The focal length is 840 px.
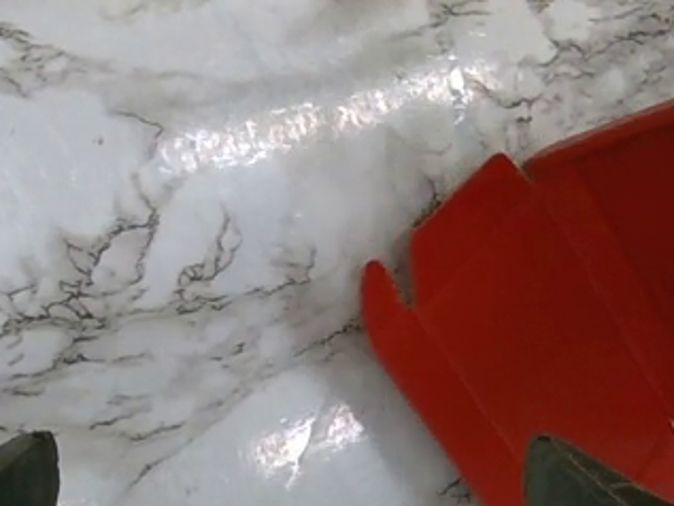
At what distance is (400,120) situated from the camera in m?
0.304

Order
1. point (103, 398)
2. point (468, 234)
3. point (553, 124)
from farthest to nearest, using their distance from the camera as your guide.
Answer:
point (553, 124) → point (468, 234) → point (103, 398)

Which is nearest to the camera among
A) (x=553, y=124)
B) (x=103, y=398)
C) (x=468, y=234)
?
(x=103, y=398)

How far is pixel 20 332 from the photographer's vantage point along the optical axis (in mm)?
251

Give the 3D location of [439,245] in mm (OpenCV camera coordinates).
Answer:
(34, -2, 285)

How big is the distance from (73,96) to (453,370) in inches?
5.88

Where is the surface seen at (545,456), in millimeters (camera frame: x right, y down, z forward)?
(34, 33, 134)

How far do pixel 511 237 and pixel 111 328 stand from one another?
5.45 inches

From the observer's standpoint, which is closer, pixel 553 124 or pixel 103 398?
pixel 103 398

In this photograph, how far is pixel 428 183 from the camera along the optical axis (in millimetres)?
307

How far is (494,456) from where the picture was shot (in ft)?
0.935

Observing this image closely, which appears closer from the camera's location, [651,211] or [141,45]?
[141,45]

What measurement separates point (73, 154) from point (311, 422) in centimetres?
11.8

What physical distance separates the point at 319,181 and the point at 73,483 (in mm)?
129

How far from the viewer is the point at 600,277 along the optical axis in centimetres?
31.0

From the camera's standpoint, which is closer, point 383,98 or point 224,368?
point 224,368

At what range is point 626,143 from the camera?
286mm

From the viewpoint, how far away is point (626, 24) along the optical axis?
345 millimetres

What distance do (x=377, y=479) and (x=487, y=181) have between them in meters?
0.113

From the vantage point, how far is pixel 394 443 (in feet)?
0.978

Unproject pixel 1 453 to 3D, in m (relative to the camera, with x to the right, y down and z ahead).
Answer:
(-0.053, 0.031, 0.126)

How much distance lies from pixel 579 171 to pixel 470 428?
0.326ft

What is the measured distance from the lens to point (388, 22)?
0.304m
